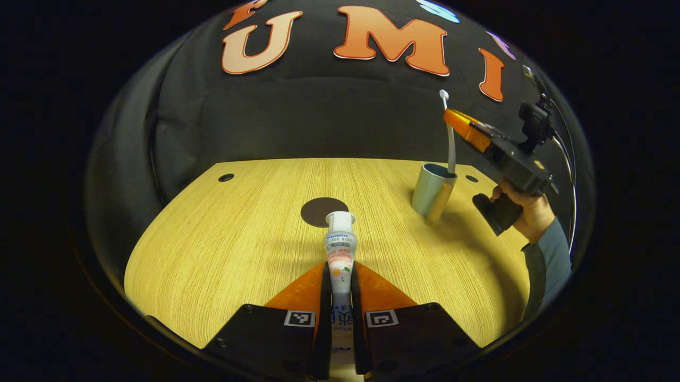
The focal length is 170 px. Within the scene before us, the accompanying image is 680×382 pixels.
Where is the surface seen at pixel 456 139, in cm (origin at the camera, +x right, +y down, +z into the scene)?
(50.7, -27.2, 56.7)

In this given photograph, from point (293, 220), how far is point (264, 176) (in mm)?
251

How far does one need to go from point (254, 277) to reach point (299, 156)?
0.520 m

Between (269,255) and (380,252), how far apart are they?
18.3 centimetres

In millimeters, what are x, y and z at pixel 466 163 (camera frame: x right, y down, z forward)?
(629, -177, 651)

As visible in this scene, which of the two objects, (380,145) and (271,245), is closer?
(271,245)

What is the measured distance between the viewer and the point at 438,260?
235 millimetres

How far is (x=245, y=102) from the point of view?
1.476 ft

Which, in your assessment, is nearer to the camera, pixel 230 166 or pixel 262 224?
pixel 262 224

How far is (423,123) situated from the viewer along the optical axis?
52.9 centimetres

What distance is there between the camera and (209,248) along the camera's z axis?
236 mm

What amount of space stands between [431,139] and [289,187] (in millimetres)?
574

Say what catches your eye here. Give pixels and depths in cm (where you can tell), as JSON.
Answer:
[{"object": "pale blue cup", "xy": [427, 188], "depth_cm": 30.8}, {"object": "toothpaste", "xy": [340, 252], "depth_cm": 13.6}, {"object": "bench", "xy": [212, 239], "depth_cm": 25.7}, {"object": "toothbrush", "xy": [450, 135]}, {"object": "dark round coaster", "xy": [319, 209], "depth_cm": 35.4}]

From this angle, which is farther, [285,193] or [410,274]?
[285,193]

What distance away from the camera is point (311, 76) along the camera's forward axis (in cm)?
41.3

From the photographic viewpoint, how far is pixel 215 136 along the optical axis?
0.516 m

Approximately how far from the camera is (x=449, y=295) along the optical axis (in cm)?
17.2

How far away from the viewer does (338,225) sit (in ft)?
0.522
